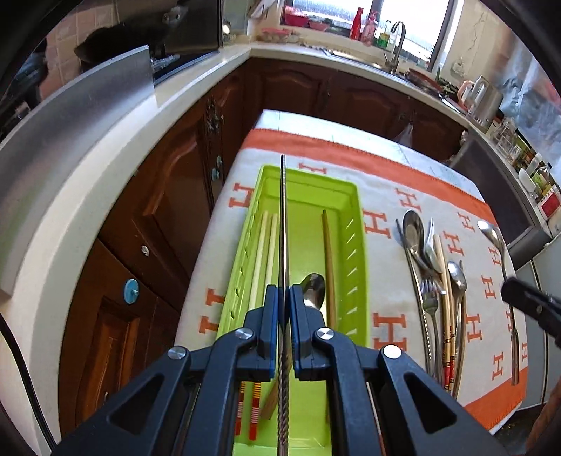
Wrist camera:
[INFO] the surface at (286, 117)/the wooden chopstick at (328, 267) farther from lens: the surface at (286, 117)
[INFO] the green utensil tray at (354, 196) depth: 24.8 centimeters
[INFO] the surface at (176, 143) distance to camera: 33.4 centimeters
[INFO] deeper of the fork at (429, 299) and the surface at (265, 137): the surface at (265, 137)
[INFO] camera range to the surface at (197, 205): 51.4 centimeters
